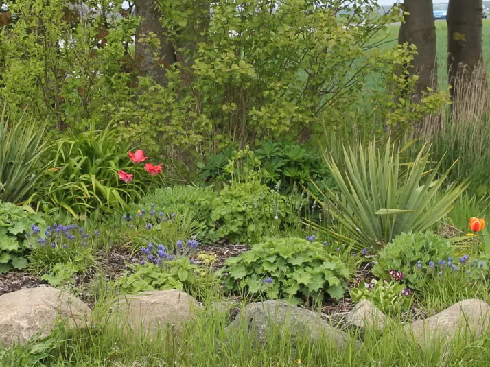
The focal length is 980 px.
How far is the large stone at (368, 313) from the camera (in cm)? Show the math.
Opposite edges: (344, 320), (391, 320)
Actual size: about 23.8 cm
Size in the image = 391 - 344 = 47 px
Depth = focal length * actual size / size in the image = 980 * 23.8 / 47 = 496.3 cm
